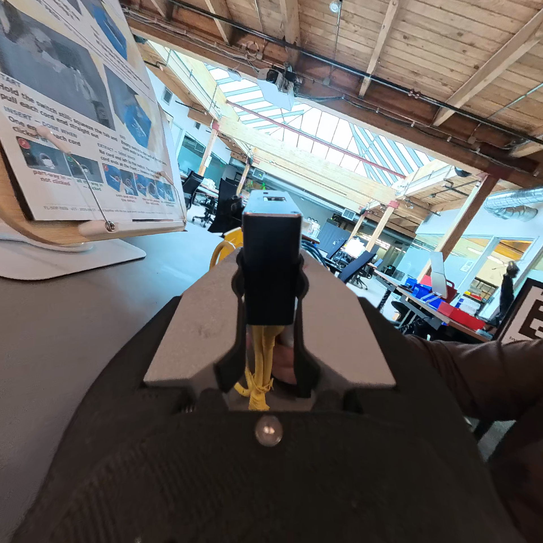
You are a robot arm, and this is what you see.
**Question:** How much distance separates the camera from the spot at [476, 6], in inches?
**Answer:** Close to 86.6 in.

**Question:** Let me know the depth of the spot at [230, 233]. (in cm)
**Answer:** The camera is 50.0 cm from the spot at [230, 233].

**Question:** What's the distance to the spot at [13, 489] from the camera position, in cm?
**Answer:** Estimated at 11.5 cm.

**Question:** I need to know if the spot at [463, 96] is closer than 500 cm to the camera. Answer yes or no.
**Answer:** Yes

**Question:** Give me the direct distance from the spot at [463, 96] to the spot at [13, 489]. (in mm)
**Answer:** Close to 4458 mm.

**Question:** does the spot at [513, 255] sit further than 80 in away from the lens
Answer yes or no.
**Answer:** Yes

